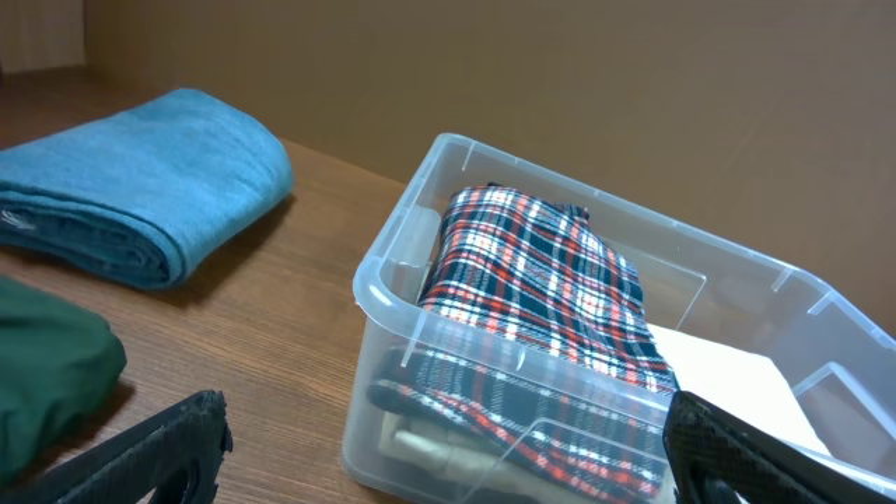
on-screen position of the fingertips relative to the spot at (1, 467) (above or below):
above
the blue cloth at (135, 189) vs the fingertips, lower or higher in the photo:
higher
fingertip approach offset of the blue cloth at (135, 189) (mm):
240
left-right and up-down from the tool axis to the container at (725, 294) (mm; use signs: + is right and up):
+271, -162
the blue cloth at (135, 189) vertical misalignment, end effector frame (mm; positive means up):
-30
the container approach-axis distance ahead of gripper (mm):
313
